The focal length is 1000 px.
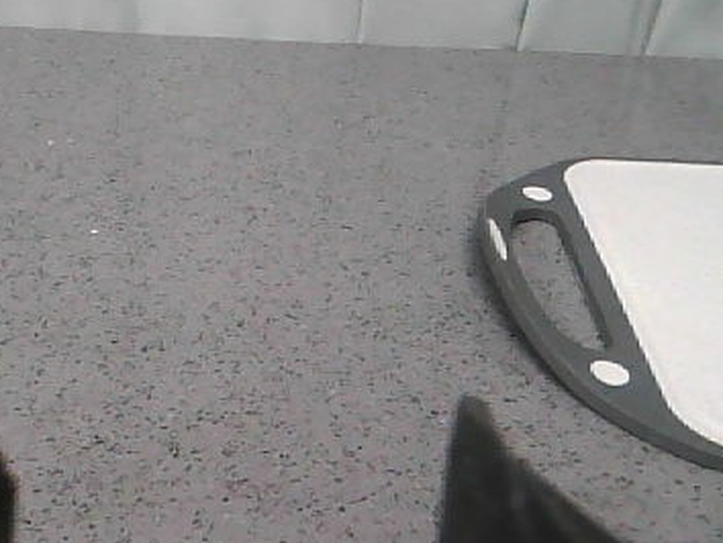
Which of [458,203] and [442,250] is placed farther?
[458,203]

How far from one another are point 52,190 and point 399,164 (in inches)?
7.61

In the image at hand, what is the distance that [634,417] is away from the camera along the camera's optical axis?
398 mm

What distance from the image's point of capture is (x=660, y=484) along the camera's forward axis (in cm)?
37.8

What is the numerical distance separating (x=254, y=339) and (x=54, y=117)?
0.798 feet

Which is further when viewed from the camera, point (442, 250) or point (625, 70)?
point (625, 70)

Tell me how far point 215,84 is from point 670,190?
0.926 feet

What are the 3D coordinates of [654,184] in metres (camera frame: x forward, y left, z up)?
(0.563, -0.156, 0.047)

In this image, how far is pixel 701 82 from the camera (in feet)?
2.344

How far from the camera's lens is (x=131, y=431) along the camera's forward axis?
368 mm

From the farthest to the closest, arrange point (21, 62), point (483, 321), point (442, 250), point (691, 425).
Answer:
point (21, 62) → point (442, 250) → point (483, 321) → point (691, 425)

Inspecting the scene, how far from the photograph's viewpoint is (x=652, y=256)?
500 mm

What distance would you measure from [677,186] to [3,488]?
1.665 ft

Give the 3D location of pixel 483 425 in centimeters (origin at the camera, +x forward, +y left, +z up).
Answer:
(11.6, -1.4, -1.8)

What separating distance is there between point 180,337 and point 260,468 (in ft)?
0.272

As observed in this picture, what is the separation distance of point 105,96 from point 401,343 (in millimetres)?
290

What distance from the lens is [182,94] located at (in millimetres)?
627

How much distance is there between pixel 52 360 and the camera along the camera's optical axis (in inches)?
15.64

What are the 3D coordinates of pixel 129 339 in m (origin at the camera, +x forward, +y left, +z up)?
(0.414, 0.097, -0.029)

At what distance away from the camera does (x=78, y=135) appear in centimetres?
56.6

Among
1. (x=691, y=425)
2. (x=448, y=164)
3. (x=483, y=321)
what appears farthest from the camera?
(x=448, y=164)

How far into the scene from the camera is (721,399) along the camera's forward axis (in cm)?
41.3

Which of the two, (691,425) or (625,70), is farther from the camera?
(625,70)
